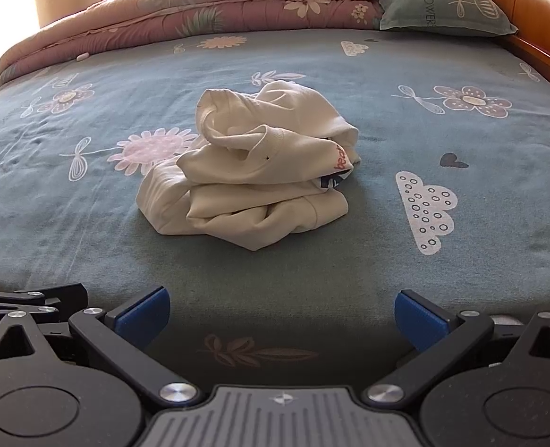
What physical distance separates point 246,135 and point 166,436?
0.295 meters

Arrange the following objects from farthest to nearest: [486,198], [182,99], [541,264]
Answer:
[182,99] → [486,198] → [541,264]

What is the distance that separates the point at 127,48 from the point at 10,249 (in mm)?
986

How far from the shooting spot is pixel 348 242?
348mm

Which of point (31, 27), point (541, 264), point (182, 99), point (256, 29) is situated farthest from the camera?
point (31, 27)

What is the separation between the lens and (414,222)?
35.9 centimetres

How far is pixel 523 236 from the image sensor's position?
32.2 cm

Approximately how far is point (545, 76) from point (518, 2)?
298mm

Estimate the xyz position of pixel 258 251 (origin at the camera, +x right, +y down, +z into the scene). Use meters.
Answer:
(-0.017, 0.028, 0.351)

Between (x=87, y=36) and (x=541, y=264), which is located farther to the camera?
(x=87, y=36)

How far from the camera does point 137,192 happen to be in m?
0.439

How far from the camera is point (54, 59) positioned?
1.119 m

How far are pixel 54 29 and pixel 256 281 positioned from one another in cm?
146.8

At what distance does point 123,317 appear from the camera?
9.9 centimetres

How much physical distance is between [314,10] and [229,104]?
860mm

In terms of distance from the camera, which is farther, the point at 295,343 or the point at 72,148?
the point at 72,148

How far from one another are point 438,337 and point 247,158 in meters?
0.262

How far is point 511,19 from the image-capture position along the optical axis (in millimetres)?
781

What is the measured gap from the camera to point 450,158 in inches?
17.09

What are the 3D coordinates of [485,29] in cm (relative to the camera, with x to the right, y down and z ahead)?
(63.4, -58.1, 80.8)

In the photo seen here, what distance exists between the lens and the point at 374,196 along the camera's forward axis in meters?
0.394

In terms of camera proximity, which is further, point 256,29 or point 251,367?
point 256,29

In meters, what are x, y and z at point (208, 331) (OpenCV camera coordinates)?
(-0.061, 0.099, 0.310)
